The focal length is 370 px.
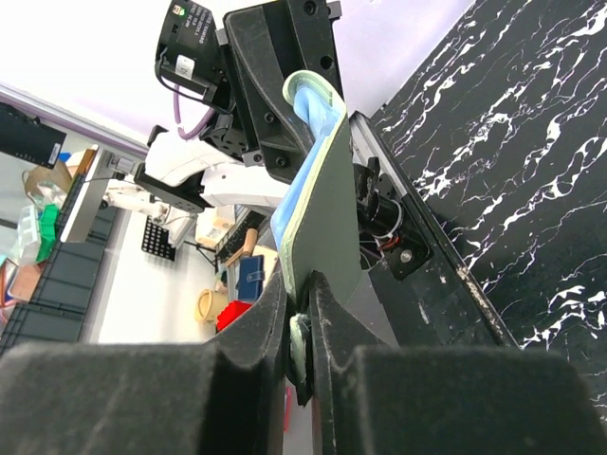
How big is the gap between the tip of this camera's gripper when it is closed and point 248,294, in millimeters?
733

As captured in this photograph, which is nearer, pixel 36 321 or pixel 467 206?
pixel 467 206

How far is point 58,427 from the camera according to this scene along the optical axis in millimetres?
29

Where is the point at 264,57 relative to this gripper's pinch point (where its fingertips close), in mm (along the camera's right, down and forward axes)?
(-21, -119, 61)

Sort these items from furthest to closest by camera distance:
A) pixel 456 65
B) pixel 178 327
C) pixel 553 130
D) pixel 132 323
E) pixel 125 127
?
1. pixel 178 327
2. pixel 132 323
3. pixel 125 127
4. pixel 456 65
5. pixel 553 130

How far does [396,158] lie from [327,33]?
458mm

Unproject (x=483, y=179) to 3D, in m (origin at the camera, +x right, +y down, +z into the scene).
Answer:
(0.237, -0.068, 0.489)

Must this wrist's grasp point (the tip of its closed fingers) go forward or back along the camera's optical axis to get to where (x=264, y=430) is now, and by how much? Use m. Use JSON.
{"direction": "back", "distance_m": 0.093}

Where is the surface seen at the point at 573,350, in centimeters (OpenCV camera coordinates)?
(25.3, 11.2, 34.5)

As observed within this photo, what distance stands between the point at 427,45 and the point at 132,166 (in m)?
0.73

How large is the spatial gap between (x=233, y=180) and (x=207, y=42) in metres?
0.28

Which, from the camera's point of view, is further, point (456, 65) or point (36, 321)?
point (36, 321)

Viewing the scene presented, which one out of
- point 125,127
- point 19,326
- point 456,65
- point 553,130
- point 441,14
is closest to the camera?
point 553,130

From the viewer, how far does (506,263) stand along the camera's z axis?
0.42 meters

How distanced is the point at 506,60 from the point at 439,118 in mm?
118

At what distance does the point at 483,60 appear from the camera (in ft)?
1.84

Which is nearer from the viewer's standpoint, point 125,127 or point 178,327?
point 125,127

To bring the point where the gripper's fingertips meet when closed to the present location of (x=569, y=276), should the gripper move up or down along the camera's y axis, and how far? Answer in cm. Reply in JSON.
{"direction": "down", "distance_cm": 2.5}

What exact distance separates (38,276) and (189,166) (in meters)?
2.25

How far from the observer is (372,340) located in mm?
81

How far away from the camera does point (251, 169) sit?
1.794ft

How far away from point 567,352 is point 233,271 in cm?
83.2

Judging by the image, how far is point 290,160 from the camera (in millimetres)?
248

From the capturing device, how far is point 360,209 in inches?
20.24

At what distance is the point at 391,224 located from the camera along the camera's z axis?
22.04 inches

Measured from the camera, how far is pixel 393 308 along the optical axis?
21.18 inches

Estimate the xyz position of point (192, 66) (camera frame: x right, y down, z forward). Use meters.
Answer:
(-0.087, -0.127, 0.286)
